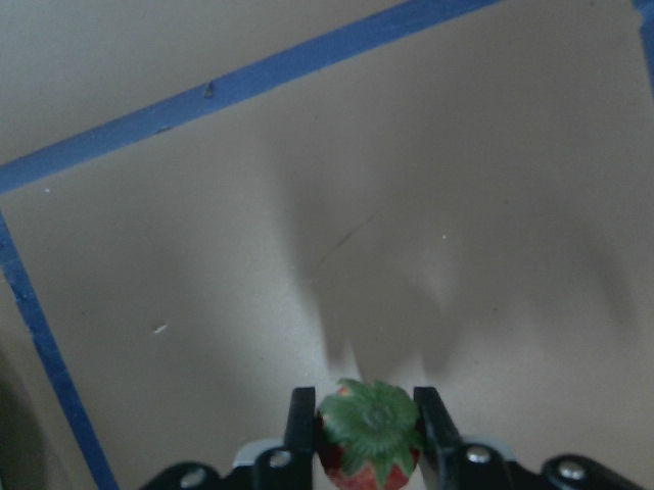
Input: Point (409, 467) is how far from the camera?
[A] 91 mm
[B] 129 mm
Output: B
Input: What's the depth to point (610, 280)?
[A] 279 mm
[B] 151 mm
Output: B
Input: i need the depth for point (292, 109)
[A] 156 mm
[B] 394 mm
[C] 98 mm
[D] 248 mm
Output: A
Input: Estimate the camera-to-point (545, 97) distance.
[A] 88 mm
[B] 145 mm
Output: B
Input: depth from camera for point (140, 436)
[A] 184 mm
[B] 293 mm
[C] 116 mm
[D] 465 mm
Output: A
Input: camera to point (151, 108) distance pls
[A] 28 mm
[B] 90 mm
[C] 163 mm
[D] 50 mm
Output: C
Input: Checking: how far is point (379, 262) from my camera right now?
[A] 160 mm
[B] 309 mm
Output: A
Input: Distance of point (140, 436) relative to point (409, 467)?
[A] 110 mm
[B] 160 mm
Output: A
